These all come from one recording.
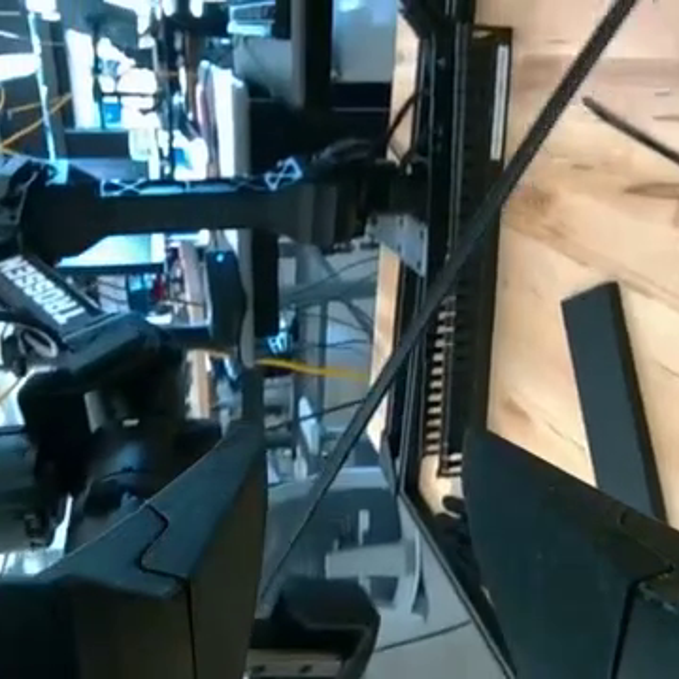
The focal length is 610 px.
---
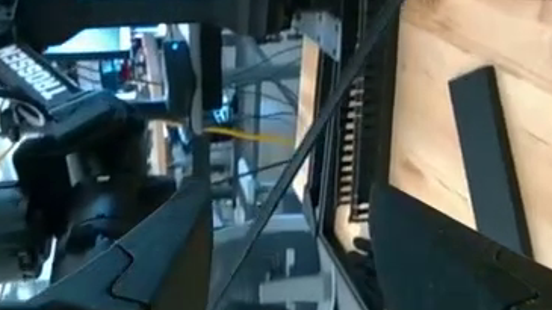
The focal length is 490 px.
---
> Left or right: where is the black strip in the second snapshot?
right
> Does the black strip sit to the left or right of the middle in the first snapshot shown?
right
